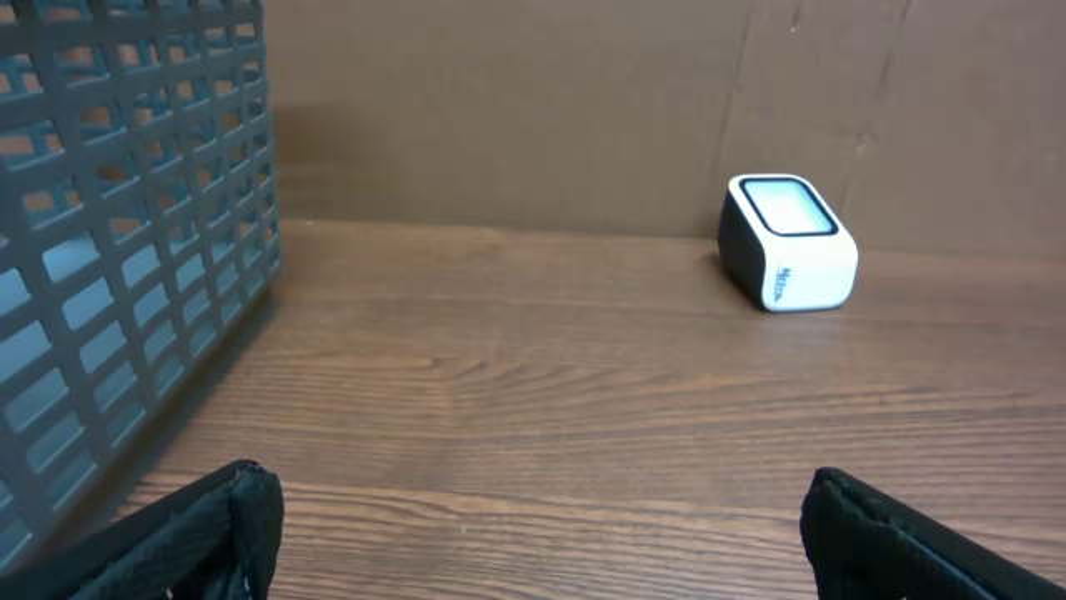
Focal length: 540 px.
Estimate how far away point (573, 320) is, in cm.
46.0
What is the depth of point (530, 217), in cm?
63.4
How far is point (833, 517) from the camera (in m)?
0.086
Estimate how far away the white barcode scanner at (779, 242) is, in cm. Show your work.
True size ≈ 11.8 cm
Edge pixels: (718, 242), (853, 242)
Size in pixels = 853 − 718 = 135 px
Depth = focal length × true size / size in pixels = 540 × 11.8 / 135 = 47.2 cm
